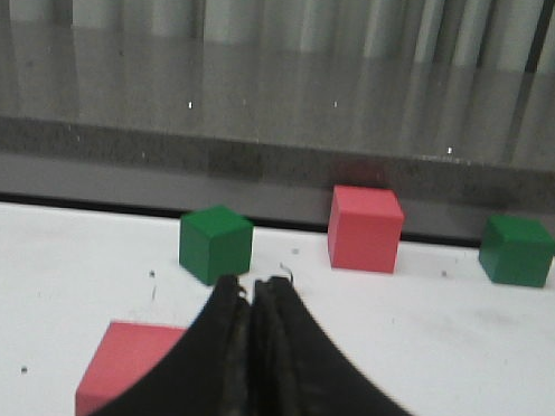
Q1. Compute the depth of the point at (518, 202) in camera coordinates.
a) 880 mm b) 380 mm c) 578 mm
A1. c)

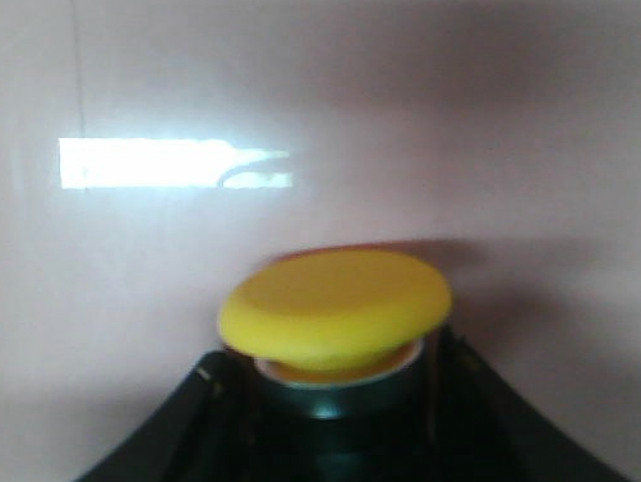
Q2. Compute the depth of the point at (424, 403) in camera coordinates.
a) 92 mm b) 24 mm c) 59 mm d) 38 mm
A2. a)

